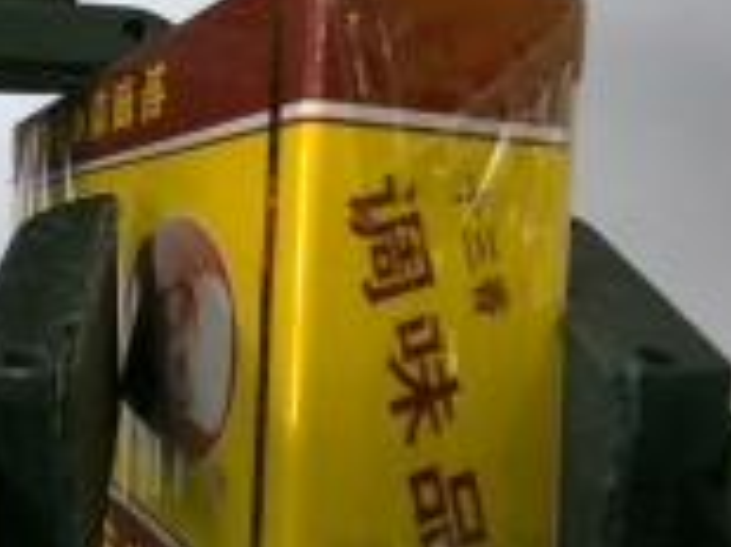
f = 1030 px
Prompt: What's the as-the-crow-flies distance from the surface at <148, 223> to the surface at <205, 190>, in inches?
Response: About 0.5 inches.

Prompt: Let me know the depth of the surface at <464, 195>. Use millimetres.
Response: Maybe 76 millimetres.

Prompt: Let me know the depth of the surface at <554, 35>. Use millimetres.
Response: Maybe 78 millimetres.

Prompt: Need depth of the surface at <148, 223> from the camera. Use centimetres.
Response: Around 9.5 centimetres.

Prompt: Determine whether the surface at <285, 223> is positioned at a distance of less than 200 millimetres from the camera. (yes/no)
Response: yes

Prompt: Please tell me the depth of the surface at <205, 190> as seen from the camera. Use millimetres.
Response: Somewhere near 83 millimetres.

